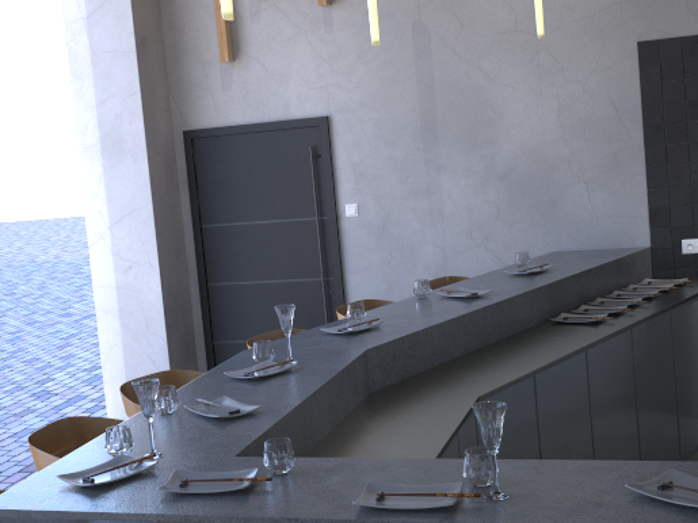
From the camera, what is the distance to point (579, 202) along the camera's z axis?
24.3 ft

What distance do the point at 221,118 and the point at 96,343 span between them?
202 inches

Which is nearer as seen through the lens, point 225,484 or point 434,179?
point 225,484

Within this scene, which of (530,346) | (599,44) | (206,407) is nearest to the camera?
(206,407)

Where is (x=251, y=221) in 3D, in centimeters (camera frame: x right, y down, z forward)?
(-65, -27, 797)

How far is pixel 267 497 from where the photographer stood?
10.1 feet

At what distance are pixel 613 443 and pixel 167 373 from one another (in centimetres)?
215

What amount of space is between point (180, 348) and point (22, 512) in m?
4.88

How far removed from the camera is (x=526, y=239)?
296 inches

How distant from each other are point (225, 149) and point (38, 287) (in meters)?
10.5

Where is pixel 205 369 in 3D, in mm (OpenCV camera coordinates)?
(-988, 741, 8220)

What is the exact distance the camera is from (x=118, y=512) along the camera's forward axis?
303 cm

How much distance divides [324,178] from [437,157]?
2.41 feet

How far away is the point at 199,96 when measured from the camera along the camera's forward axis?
26.1ft

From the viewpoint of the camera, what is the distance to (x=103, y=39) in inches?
299

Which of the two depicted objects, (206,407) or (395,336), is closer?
(206,407)

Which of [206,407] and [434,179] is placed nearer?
[206,407]

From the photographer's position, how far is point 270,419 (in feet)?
12.7

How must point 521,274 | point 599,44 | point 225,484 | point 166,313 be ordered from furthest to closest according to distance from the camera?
point 166,313 > point 599,44 > point 521,274 > point 225,484

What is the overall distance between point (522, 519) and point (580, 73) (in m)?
4.91

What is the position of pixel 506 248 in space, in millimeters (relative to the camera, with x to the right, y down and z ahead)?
(960, -81, 7556)

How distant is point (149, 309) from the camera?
306 inches

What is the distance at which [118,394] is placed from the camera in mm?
7921
